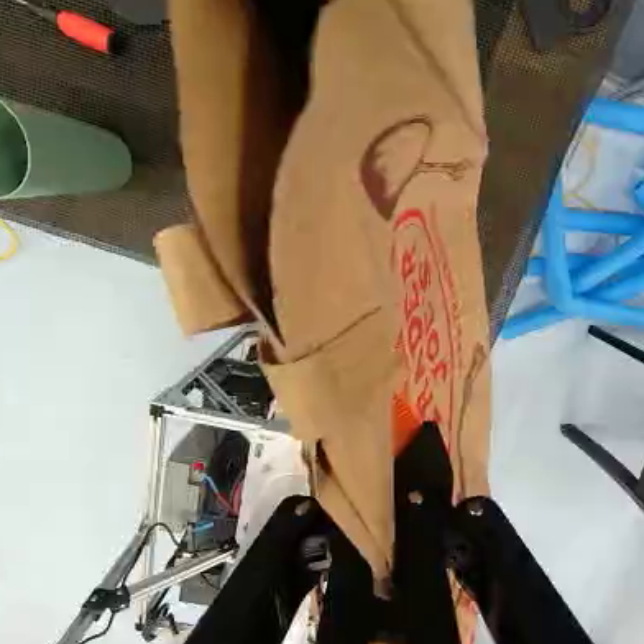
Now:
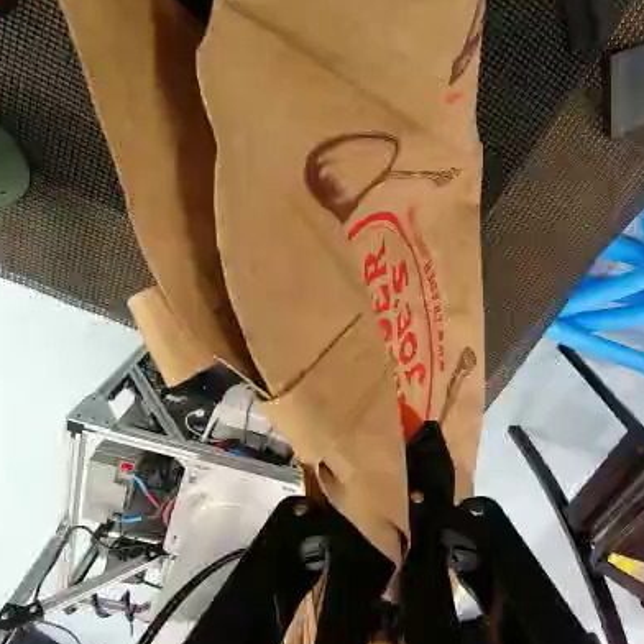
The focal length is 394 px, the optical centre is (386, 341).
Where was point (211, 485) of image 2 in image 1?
[274, 455]
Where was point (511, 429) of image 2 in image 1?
[564, 428]
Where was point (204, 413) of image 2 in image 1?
[262, 404]
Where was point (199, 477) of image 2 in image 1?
[264, 449]
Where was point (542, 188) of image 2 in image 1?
[501, 104]
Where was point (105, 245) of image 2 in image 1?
[184, 212]
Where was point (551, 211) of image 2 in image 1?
[512, 121]
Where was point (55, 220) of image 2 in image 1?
[149, 198]
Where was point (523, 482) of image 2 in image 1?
[592, 490]
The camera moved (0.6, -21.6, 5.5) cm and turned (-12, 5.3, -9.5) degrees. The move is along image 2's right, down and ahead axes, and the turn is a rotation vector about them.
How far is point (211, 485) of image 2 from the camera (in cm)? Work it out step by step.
Match in image 1: (274, 455)
Lens distortion: small
Corrected for the turn = (274, 455) rotated by (12, -5.3, 9.5) degrees = (227, 349)
Parallax in y = 349 - 485 = -136 px
Pixels from centre = 349 - 341 = 8 px
Depth = (focal length · move down - pixels from centre · move ahead) / parallax = (394 · (-21.6) - 8 · 5.5) / (-136) = (-8510.4 - 44) / (-136) = -8554.4 / (-136) = 62.9 cm
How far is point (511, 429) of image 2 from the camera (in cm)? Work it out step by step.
Match in image 1: (564, 428)
Lens distortion: small
Corrected for the turn = (564, 428) rotated by (12, -5.3, 9.5) degrees = (508, 366)
Parallax in y = 366 - 429 = -63 px
Pixels from centre = 366 - 341 = 25 px
Depth = (focal length · move down - pixels from centre · move ahead) / parallax = (394 · (-21.6) - 25 · 5.5) / (-63) = (-8510.4 - 137.5) / (-63) = -8647.9 / (-63) = 137.3 cm
